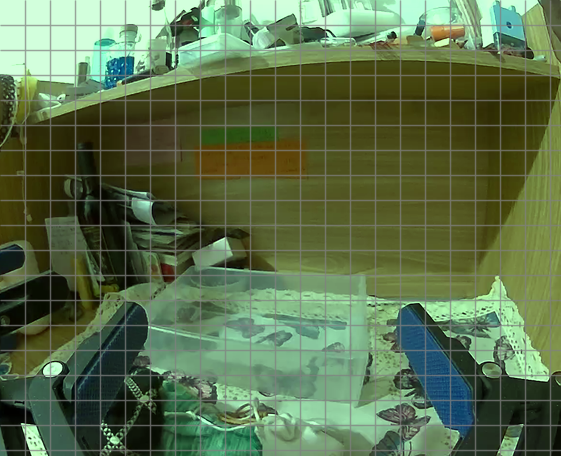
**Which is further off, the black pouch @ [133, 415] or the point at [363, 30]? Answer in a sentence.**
In this photo, of the black pouch @ [133, 415] and the point at [363, 30], the more distant one is the point at [363, 30].

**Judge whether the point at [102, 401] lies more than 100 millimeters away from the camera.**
Nope

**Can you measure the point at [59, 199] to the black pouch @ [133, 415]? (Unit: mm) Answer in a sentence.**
A straight line from the point at [59, 199] to the black pouch @ [133, 415] would be 471 millimeters long.

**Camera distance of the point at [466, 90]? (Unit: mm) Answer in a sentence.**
The distance between the camera and the point at [466, 90] comes out to 319 millimeters.

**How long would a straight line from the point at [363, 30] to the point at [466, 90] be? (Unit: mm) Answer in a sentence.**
The distance from the point at [363, 30] to the point at [466, 90] is 177 millimeters.

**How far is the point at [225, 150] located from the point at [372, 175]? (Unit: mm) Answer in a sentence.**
As the crow flies, the point at [225, 150] to the point at [372, 175] is 259 millimeters.

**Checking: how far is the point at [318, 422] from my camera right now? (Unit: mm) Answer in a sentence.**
In camera coordinates, the point at [318, 422] has a depth of 242 millimeters.

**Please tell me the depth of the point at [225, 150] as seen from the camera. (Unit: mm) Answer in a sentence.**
In this image, the depth of the point at [225, 150] is roughly 513 millimeters.

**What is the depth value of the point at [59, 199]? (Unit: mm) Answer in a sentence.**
The point at [59, 199] appears at a camera distance of 462 millimeters.

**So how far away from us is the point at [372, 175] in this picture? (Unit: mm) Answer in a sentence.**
The depth of the point at [372, 175] is 465 millimeters.

